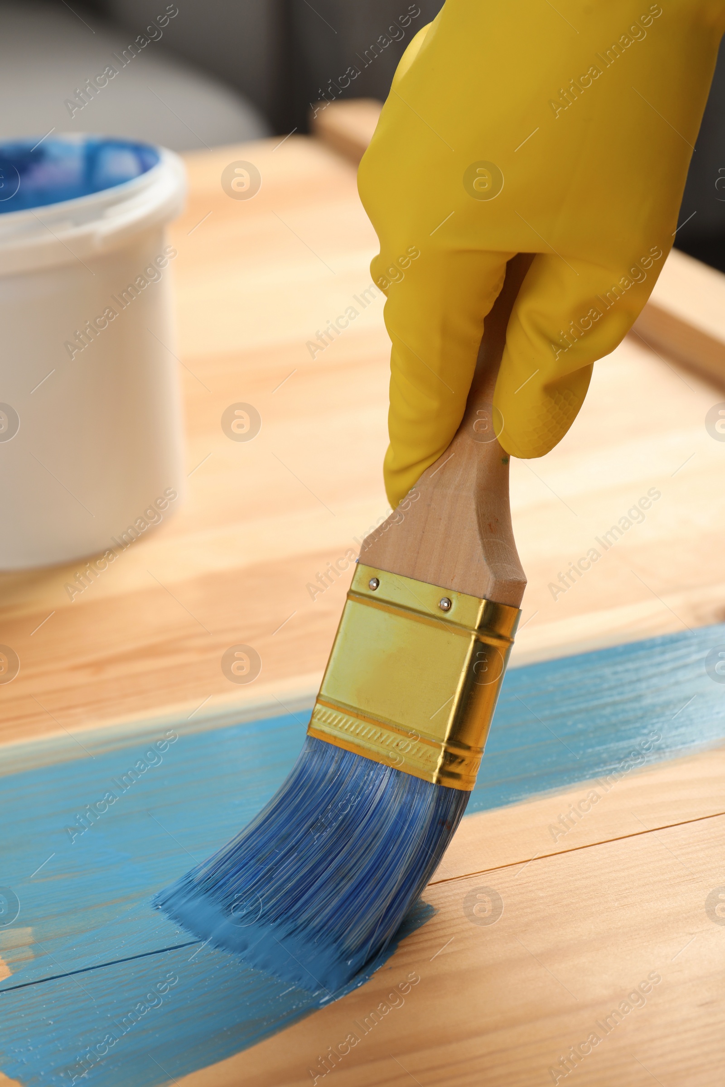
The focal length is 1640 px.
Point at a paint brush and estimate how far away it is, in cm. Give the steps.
Position in the image: (383, 722)
Endpoints: (279, 977), (529, 260)
Size in the image = sqrt((529 - 279)^2 + (977 - 260)^2) = 759 px
Actual size: about 19.7 cm
Depth = focal length * actual size / size in the image = 1640 * 19.7 / 759 = 42.6 cm
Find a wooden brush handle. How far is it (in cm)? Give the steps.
Position in the image: (461, 492)
Endpoints: (442, 586), (519, 253)
Size in the image = sqrt((519 - 442)^2 + (586 - 253)^2) = 342 px
Actual size: about 9.0 cm
Depth = focal length * actual size / size in the image = 1640 * 9.0 / 342 = 43.2 cm
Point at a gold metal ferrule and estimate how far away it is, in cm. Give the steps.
Position in the image: (414, 677)
Endpoints: (410, 773), (421, 582)
Size in the image = sqrt((421 - 410)^2 + (773 - 582)^2) = 191 px
Actual size: about 4.9 cm
Depth = focal length * actual size / size in the image = 1640 * 4.9 / 191 = 42.1 cm
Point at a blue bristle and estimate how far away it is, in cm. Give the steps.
Position in the image: (320, 868)
Endpoints: (211, 943), (443, 786)
Size in the image = sqrt((443 - 211)^2 + (943 - 786)^2) = 280 px
Actual size: about 7.3 cm
Depth = focal length * actual size / size in the image = 1640 * 7.3 / 280 = 42.8 cm
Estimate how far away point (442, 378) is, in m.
0.42
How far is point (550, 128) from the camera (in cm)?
37.7
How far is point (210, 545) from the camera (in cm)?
60.8
